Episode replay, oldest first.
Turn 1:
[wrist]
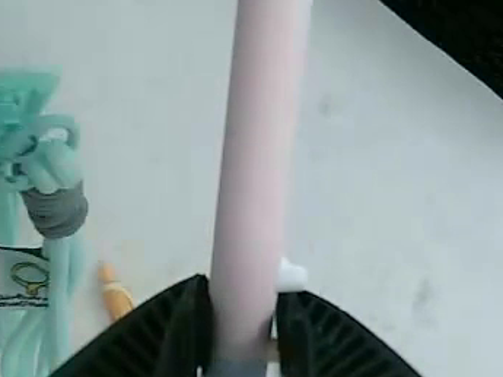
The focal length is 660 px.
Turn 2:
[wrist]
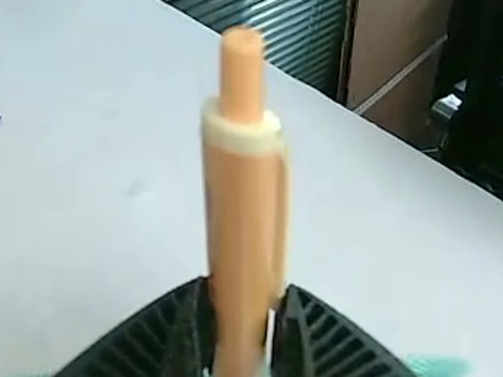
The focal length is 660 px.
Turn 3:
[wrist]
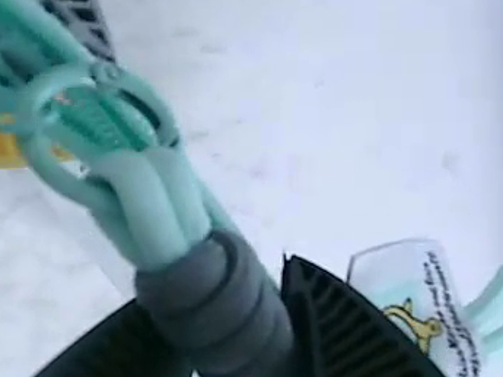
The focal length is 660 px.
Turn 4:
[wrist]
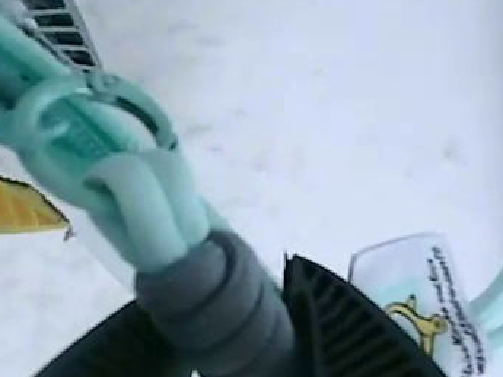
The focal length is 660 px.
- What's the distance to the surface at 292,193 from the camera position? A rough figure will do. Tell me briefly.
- Around 0.33 m.
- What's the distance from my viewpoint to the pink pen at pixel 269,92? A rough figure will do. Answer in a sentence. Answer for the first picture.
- That's 0.12 m.
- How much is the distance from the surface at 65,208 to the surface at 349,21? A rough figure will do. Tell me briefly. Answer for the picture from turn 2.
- About 0.80 m, straight-line.
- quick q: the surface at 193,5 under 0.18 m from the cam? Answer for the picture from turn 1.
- no
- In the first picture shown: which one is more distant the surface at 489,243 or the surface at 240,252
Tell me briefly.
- the surface at 489,243
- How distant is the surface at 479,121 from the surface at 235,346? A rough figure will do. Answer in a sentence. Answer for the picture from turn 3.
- It's about 0.35 m.
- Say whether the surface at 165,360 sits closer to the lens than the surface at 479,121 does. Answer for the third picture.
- yes
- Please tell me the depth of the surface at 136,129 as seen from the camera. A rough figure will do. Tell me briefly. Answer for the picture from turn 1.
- About 0.38 m from the camera.
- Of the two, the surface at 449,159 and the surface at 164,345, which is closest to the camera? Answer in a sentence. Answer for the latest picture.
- It's the surface at 164,345.
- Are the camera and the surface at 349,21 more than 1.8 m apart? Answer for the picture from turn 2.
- no
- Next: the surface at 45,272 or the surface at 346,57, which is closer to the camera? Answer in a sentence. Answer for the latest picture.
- The closer one is the surface at 45,272.
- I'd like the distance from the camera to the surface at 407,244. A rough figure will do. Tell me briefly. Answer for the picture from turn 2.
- About 0.47 m from the camera.
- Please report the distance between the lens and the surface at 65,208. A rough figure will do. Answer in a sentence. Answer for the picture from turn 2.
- I'd say 0.47 m.
